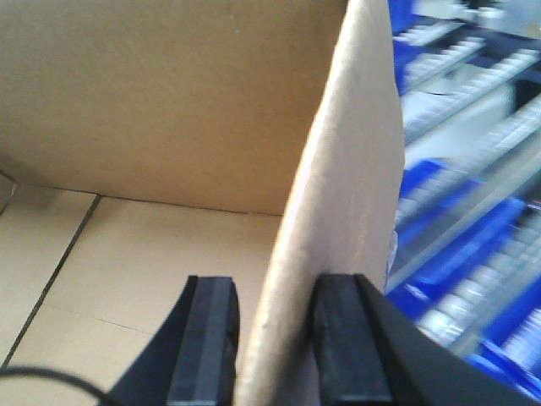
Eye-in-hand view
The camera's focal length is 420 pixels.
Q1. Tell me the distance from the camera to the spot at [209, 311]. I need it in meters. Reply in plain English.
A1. Relative to the camera, the spot at [209, 311] sits at a depth of 0.093 m.

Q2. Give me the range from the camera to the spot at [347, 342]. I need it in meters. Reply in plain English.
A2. Judging by eye, the spot at [347, 342] is 0.084 m from the camera.

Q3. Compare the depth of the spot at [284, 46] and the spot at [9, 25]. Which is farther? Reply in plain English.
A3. Between the spot at [9, 25] and the spot at [284, 46], the one that lies farther from the camera is the spot at [9, 25].

